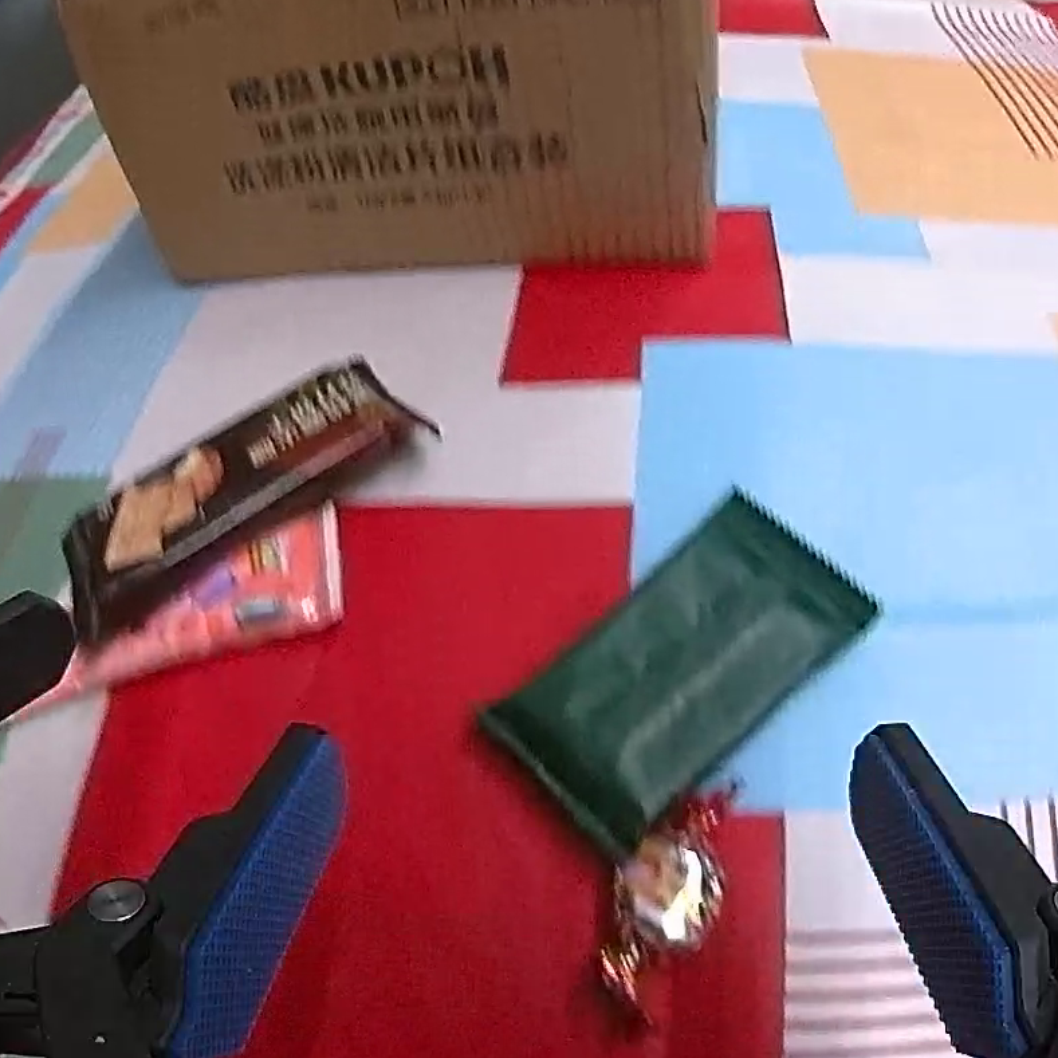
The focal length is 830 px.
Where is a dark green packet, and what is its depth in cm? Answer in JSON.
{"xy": [738, 614], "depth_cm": 19.9}
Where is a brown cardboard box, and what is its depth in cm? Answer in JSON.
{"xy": [448, 51], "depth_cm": 23.0}
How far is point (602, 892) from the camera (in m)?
0.170
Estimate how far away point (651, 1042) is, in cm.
14.8
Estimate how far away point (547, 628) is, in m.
0.213
